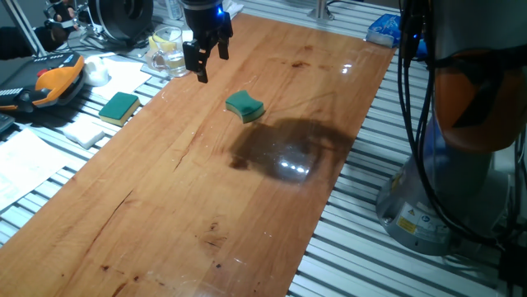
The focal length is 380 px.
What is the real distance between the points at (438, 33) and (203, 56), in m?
0.444
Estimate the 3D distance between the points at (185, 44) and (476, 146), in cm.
52.5
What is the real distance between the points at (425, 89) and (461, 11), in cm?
12.0
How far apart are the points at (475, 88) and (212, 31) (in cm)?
49.8
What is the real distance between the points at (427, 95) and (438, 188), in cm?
20.2
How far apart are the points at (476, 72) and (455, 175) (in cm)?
23.9
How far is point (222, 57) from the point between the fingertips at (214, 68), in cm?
4.2
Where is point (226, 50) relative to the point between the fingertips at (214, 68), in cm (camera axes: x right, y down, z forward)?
2.7, -4.1, 0.4
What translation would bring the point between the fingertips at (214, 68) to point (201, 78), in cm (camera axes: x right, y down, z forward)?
-2.2, 3.0, -4.5
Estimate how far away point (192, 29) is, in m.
0.734
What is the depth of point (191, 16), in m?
0.713
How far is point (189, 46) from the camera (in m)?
0.725
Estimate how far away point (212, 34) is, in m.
0.769
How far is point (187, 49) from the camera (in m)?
0.733
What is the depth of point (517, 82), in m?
0.455
